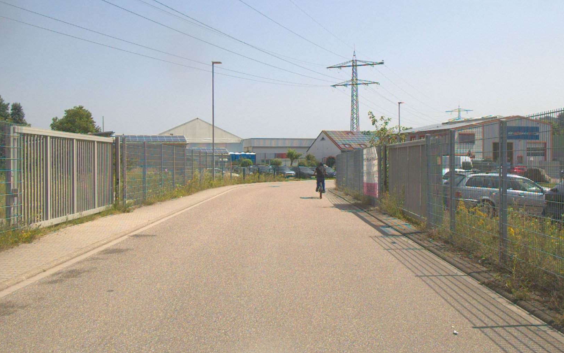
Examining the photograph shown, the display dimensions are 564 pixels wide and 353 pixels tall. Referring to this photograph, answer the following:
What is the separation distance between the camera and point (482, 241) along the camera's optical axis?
931 cm

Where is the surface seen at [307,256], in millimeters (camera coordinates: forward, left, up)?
(9243, -411, -1249)

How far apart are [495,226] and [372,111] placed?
11557 mm

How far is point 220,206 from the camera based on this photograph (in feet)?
65.3

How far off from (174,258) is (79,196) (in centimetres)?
596

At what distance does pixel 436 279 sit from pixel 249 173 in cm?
3779

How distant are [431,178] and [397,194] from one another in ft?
18.1

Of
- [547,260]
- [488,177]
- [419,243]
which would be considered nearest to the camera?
[547,260]

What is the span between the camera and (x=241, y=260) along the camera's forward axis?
8.86 meters

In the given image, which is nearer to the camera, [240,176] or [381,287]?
[381,287]

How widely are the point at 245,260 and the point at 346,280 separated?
197 cm

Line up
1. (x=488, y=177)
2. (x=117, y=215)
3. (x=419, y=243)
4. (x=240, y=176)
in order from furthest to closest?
(x=240, y=176) → (x=117, y=215) → (x=419, y=243) → (x=488, y=177)

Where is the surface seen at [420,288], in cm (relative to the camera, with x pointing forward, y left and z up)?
(705, -172, -133)

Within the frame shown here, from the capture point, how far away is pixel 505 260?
738 centimetres

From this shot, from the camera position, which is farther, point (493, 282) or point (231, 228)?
point (231, 228)

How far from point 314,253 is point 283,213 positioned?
7.50 meters

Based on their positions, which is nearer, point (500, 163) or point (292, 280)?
point (292, 280)

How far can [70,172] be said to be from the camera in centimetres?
1342

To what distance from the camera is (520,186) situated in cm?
767

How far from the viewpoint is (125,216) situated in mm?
15118

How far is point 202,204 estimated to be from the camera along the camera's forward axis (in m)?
20.7

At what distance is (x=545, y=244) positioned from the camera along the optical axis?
276 inches

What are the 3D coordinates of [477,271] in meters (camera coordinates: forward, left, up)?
(8.11, -2.80, -1.29)
